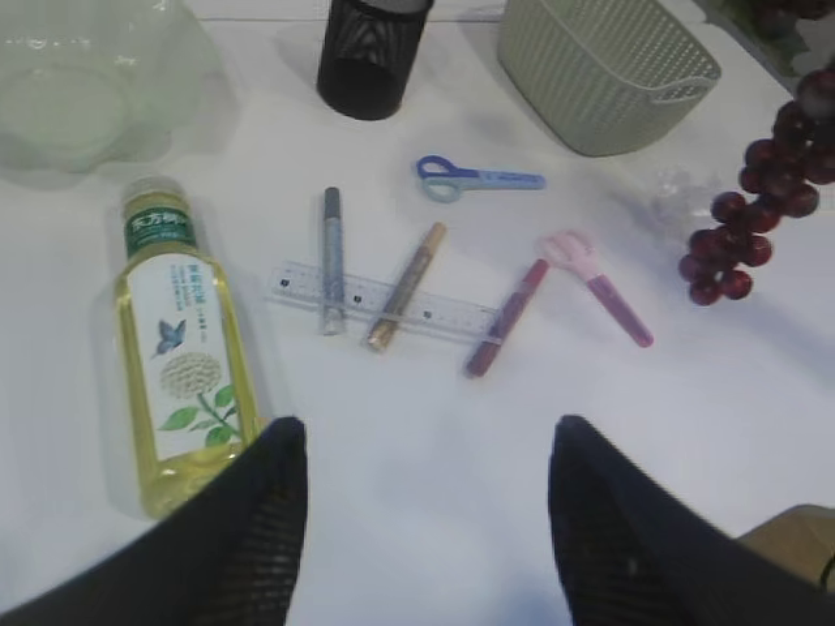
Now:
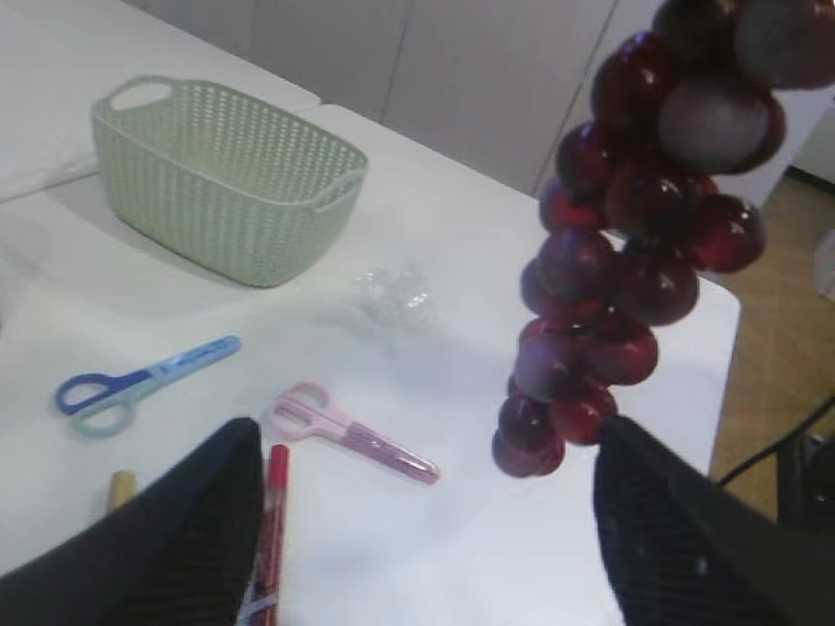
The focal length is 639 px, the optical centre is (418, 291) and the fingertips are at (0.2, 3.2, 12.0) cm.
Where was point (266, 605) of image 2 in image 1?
[494, 342]
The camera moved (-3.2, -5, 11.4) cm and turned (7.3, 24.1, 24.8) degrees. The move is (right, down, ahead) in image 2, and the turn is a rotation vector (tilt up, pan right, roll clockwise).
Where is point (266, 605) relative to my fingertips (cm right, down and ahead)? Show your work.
In image 1: (494, 342)
Lens distortion: small
With the camera's turn undone = (494, 342) rotated by (-7.3, -24.1, -24.8) degrees = (260, 448)
Shift in y = 448 − 605 = -157 px
Pixels from centre = 448 − 291 = 157 px
Depth = (focal length × move down − pixels from centre × move ahead) / shift = (639 × (-5) − 157 × 11.4) / (-157) = (-3195 − 1789.8) / (-157) = -4984.8 / (-157) = 31.8 cm
Right of the camera ≈ -7.4 cm
Down from the camera ≈ 15.5 cm
Offset = (right, down, depth) − fingertips = (-7.4, 15.5, 31.8) − (0.2, 3.2, 12.0) = (-7.6, 12.3, 19.8) cm
Between the fingers? no
